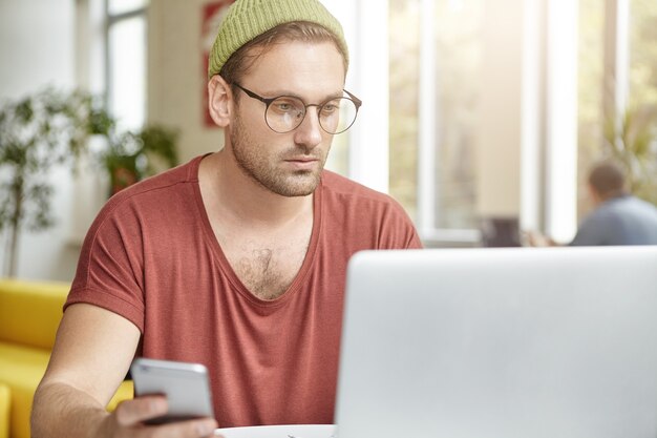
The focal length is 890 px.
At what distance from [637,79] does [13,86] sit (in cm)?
572

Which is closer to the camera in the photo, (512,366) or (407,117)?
(512,366)

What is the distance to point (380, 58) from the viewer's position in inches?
264

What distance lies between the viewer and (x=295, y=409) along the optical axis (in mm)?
1555

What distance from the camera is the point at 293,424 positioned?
4.69ft

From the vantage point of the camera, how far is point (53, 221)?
7613 millimetres

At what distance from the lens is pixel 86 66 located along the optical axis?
353 inches

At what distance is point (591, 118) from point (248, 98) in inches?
166

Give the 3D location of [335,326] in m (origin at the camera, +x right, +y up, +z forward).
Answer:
(0.01, -0.19, 1.59)

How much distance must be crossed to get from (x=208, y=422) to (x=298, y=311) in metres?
0.70

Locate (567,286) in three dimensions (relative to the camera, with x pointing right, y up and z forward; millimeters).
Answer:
(261, -73, 975)

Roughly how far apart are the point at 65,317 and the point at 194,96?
6.27 m

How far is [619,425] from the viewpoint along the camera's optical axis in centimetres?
104

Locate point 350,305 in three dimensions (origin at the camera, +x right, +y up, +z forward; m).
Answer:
(0.02, -0.08, 0.87)

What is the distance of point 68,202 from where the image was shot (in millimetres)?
8828

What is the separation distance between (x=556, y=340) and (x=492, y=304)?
0.32 ft

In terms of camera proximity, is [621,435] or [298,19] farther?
[298,19]

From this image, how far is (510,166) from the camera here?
566 centimetres

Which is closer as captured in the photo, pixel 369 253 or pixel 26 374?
pixel 369 253

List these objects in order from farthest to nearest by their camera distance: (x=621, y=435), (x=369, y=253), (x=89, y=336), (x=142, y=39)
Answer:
(x=142, y=39), (x=89, y=336), (x=621, y=435), (x=369, y=253)

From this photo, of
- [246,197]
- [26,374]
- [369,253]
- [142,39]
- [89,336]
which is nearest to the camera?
[369,253]

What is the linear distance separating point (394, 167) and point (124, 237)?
519 cm

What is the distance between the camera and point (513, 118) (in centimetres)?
564
